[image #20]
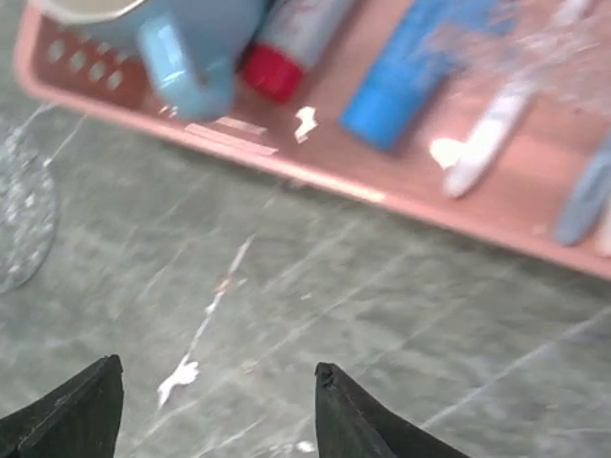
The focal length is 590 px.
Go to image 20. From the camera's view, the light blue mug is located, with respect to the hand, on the left.
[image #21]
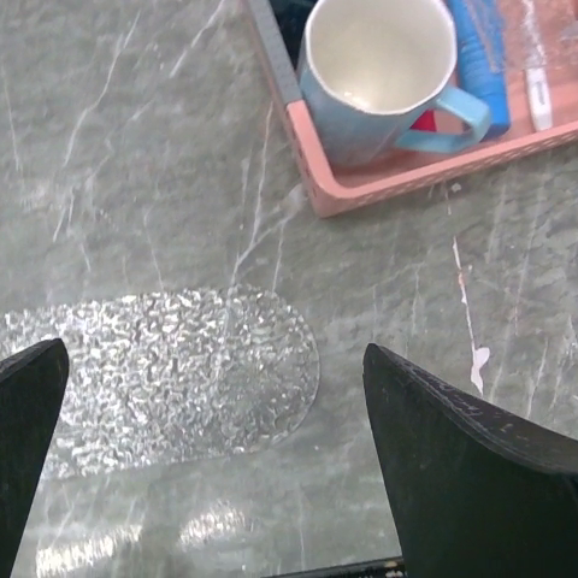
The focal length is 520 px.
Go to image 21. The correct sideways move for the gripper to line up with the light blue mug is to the right.
